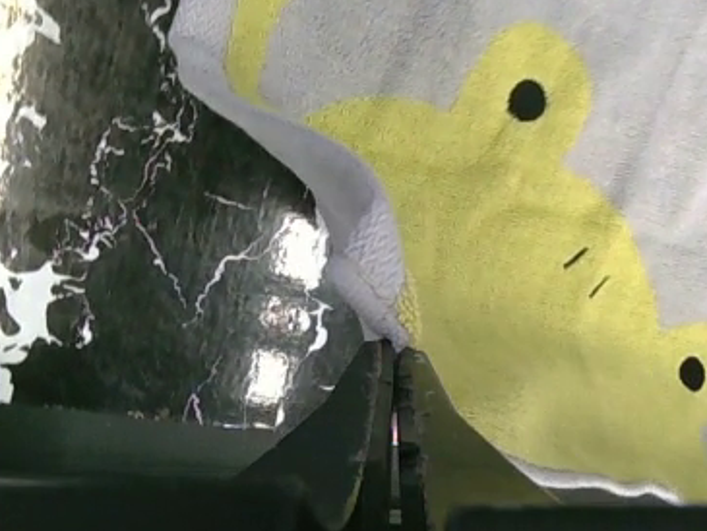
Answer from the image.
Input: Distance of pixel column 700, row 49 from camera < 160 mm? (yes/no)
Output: No.
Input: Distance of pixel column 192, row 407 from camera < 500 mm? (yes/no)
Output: Yes.
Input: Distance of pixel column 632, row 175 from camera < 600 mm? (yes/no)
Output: Yes.
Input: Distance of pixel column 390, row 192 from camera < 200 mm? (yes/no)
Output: No.
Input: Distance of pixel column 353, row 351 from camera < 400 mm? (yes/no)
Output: Yes.
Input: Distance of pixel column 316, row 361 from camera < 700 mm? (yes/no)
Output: Yes.
